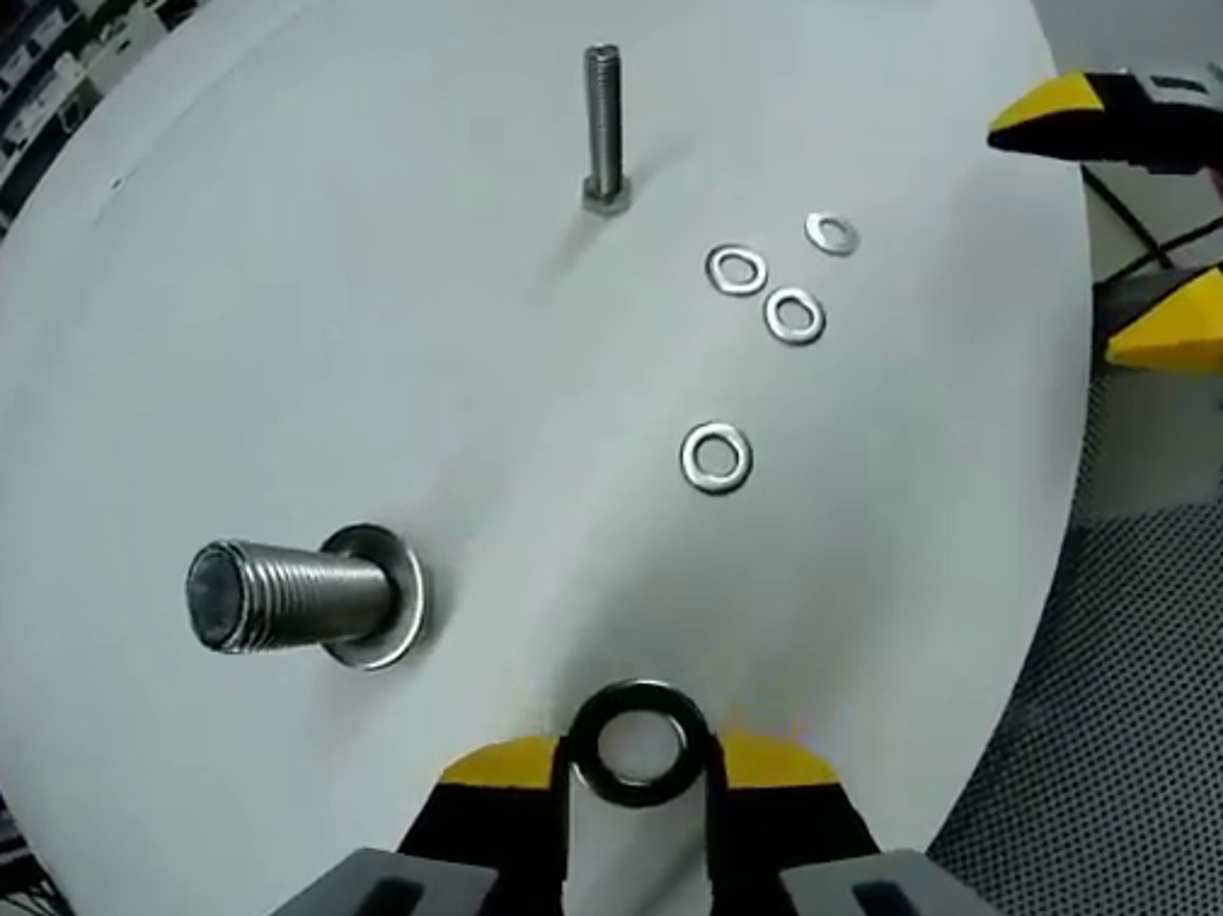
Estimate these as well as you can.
Query: Treating the picture as a map oriented with south at the top, which is further south: the slim bolt at (606, 190) or the washer at (708, 481)?
Result: The slim bolt.
Query: If the photo were read like a map with north at the top, which of the slim bolt at (606, 190) or the washer at (708, 481) would be further south?
Result: The washer.
